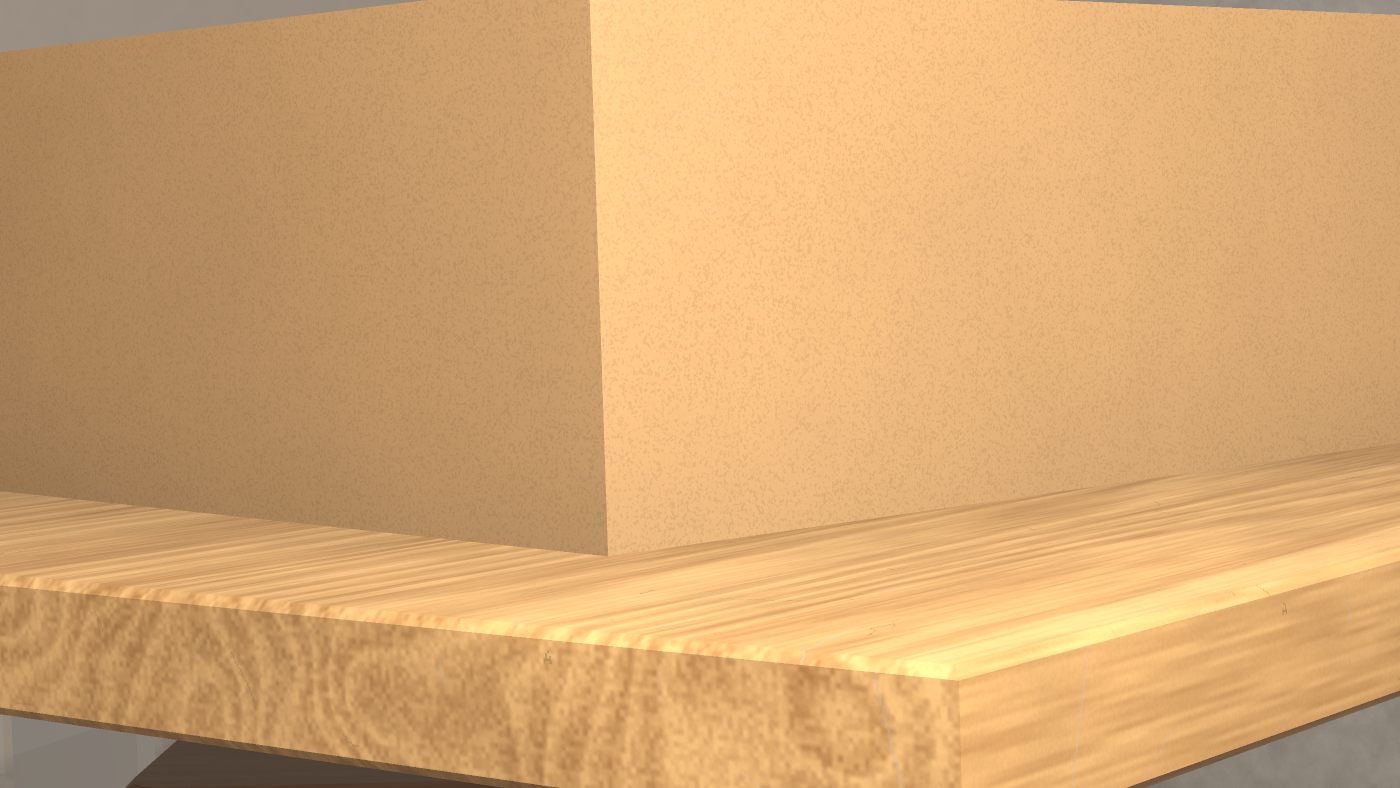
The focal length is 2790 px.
The camera sees the spot at pixel (1340, 25) at a depth of 76.2cm.
The z-distance from the camera to the spot at pixel (846, 91) is 63.0cm.
As far as I can tell, the spot at pixel (304, 172) is 65.6cm from the camera.
The z-distance from the camera to the spot at pixel (1335, 608) is 53.4cm.
The depth of the spot at pixel (798, 268) is 62.1cm.
Between the spot at pixel (461, 203) and the spot at pixel (1128, 689), the lens is nearest to the spot at pixel (1128, 689).
The direct distance between the spot at pixel (1340, 25) and the spot at pixel (1128, 689) works out to 34.0cm.
